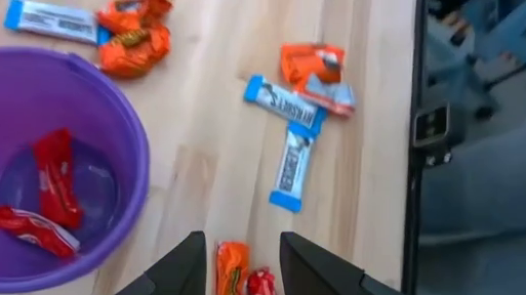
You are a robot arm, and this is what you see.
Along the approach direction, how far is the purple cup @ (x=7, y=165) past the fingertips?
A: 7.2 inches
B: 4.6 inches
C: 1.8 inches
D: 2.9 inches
A: 7.2 inches
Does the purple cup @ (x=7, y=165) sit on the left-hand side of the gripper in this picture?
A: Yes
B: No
A: Yes
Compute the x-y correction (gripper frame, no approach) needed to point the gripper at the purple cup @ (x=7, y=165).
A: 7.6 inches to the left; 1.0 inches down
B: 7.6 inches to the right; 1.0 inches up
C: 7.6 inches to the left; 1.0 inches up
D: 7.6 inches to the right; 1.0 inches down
A: 7.6 inches to the left; 1.0 inches down
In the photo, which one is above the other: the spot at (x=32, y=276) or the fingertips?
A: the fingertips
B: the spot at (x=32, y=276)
A: the fingertips
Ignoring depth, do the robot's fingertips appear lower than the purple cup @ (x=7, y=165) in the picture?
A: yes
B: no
A: yes
